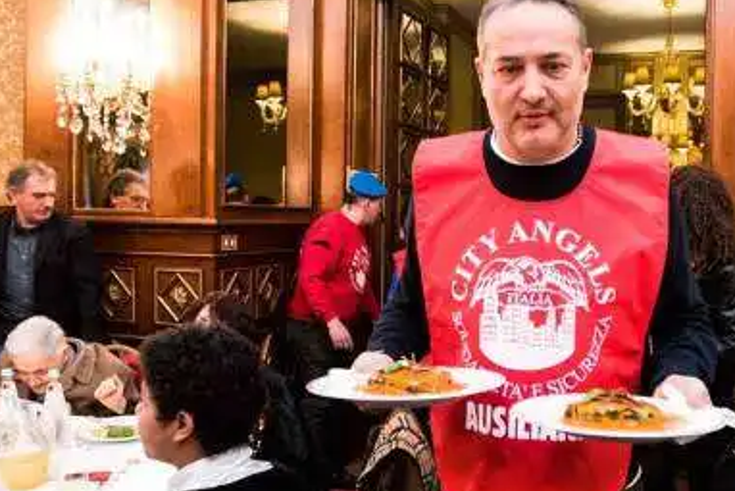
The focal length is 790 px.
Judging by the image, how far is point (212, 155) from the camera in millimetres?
4630

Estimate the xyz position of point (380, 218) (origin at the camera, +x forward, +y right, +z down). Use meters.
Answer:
(5.41, 0.11, -0.18)

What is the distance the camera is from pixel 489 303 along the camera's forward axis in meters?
1.41

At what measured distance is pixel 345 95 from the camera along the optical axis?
17.8 ft

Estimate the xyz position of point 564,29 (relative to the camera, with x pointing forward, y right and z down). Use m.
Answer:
(1.26, 0.33, -0.35)

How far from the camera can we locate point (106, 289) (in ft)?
16.3

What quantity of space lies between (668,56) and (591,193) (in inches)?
326

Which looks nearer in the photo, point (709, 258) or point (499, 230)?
point (499, 230)

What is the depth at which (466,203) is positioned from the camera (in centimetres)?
146

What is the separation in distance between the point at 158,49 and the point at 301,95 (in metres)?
1.02

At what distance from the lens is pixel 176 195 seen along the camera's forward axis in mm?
4704

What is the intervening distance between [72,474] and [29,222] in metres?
2.54

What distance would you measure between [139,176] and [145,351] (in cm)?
348

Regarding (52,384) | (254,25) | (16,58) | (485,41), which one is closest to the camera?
(485,41)

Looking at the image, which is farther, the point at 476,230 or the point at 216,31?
the point at 216,31

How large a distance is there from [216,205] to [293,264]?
1.05 meters

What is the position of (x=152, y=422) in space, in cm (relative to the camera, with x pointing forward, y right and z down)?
(180, -46, 39)

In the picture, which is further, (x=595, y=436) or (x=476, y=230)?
(x=476, y=230)

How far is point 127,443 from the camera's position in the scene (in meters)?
2.56

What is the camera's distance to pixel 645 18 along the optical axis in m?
8.36

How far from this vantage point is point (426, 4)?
250 inches

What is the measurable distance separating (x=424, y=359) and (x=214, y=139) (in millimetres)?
3041

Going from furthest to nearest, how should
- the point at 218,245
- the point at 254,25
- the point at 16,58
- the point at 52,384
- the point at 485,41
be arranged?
the point at 254,25
the point at 16,58
the point at 218,245
the point at 52,384
the point at 485,41
